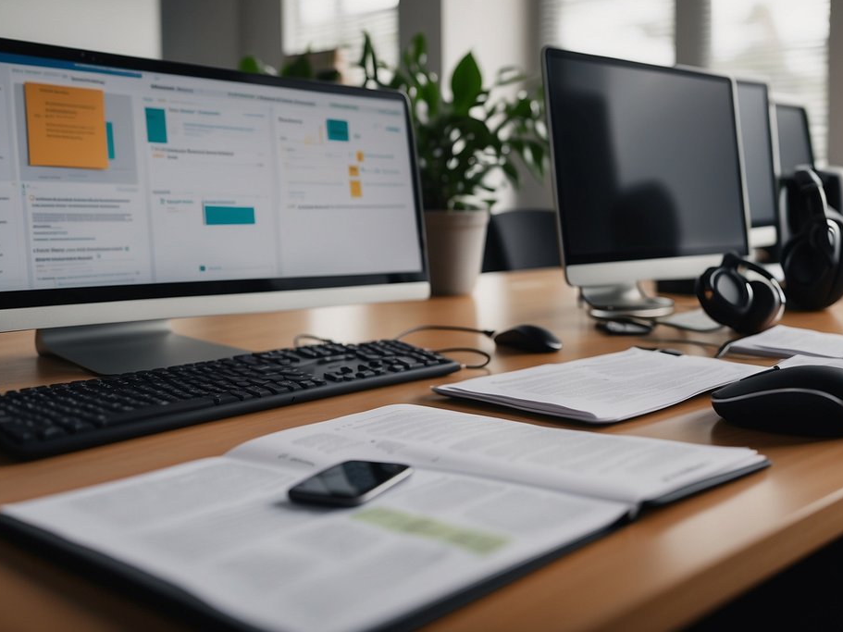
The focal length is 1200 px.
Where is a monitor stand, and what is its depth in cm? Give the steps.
Position in the image: (126, 347)
Endpoints: (37, 345), (244, 353)
Span in pixels = sqrt((244 - 37)**2 + (353 - 345)**2) = 207 px
True span ~ 20.2 cm
Distance = focal length * true span / span in pixels = 1200 * 20.2 / 207 = 117.1 cm
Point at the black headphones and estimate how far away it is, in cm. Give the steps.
Position in the image: (814, 247)
Endpoints: (807, 168), (822, 308)
Span in pixels = sqrt((822 - 807)**2 + (308 - 168)**2) = 141 px
True span ~ 17.8 cm
Distance = focal length * true span / span in pixels = 1200 * 17.8 / 141 = 151.5 cm
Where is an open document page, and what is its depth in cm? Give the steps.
Position in the image: (603, 383)
Endpoints: (436, 390), (762, 368)
Span in pixels = sqrt((762 - 436)**2 + (390 - 368)**2) = 327 px
True span ~ 27.5 cm
Distance = focal length * true span / span in pixels = 1200 * 27.5 / 327 = 100.9 cm
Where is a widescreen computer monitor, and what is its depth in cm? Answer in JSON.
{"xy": [97, 193], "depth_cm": 109.2}
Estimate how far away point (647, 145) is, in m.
1.482
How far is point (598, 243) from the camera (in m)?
1.403
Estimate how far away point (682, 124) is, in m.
1.541
